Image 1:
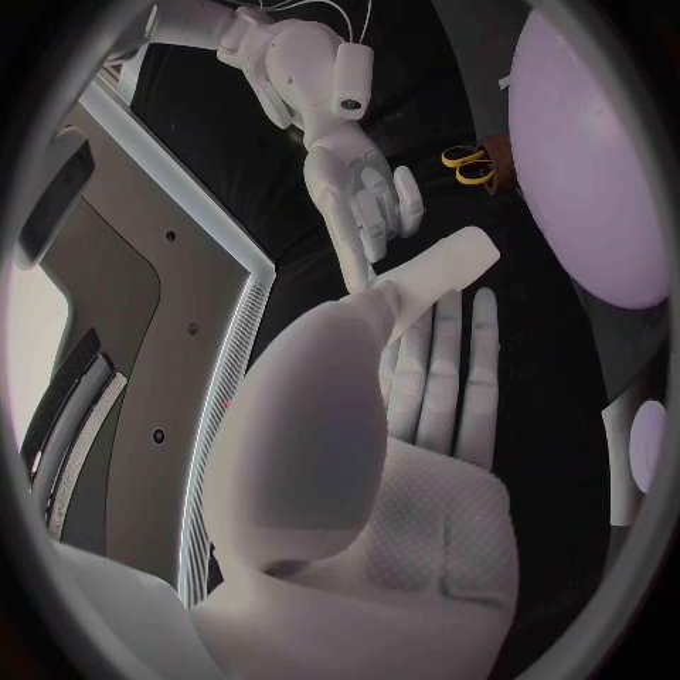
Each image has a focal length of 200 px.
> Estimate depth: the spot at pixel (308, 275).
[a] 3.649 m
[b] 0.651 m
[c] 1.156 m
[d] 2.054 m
[c]
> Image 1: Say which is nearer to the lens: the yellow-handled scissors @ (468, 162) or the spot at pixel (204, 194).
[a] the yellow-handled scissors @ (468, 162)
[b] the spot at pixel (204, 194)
[a]
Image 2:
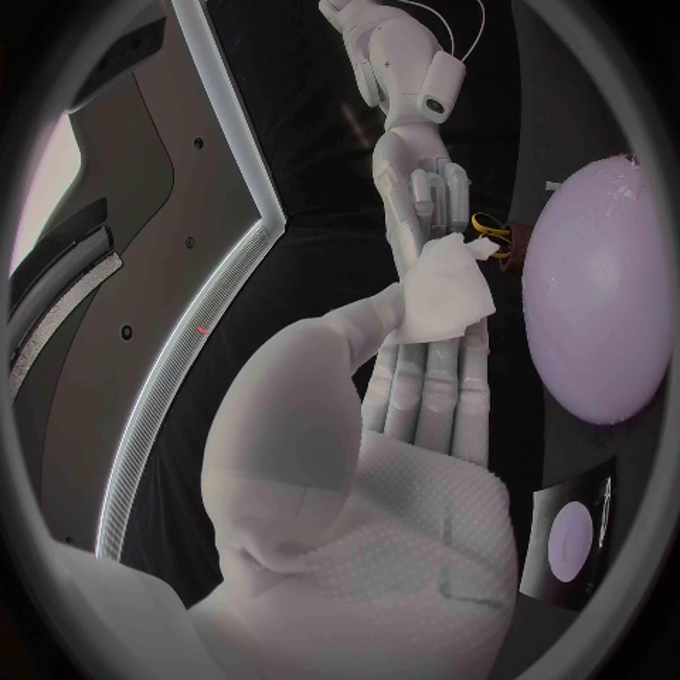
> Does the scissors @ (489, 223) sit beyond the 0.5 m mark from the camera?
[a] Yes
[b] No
[b]
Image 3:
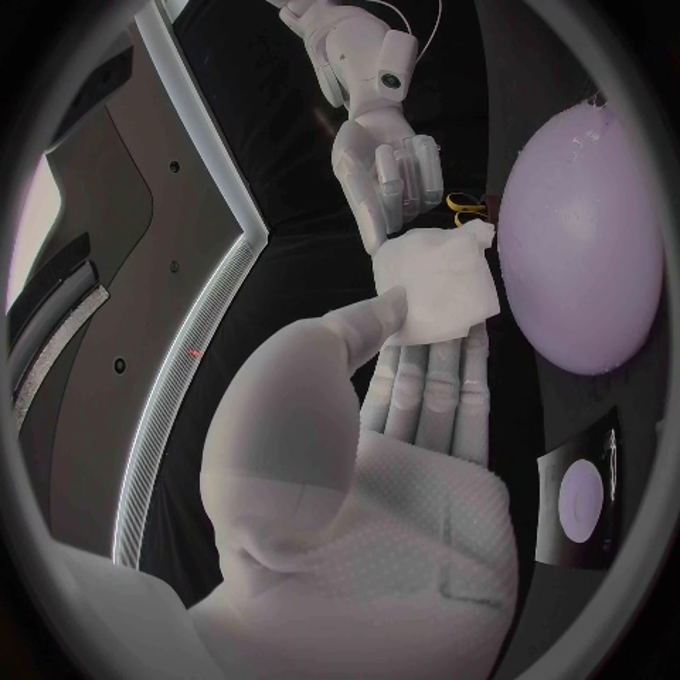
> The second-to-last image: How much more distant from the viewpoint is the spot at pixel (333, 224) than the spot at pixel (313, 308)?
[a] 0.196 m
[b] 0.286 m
[b]
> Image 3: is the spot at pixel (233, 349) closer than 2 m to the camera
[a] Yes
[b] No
[a]
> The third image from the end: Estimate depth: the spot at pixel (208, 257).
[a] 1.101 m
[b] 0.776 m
[a]
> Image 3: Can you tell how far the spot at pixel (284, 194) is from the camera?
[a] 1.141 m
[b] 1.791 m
[a]
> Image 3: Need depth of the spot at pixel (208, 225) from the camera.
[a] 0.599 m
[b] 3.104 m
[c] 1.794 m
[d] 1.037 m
[d]
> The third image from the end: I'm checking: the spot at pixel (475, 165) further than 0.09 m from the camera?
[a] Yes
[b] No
[a]
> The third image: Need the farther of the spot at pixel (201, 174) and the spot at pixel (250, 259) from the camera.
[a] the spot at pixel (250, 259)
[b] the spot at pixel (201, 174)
[a]
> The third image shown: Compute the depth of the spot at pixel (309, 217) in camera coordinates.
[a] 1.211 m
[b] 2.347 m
[a]
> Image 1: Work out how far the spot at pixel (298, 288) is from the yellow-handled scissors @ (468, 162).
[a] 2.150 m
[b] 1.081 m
[b]
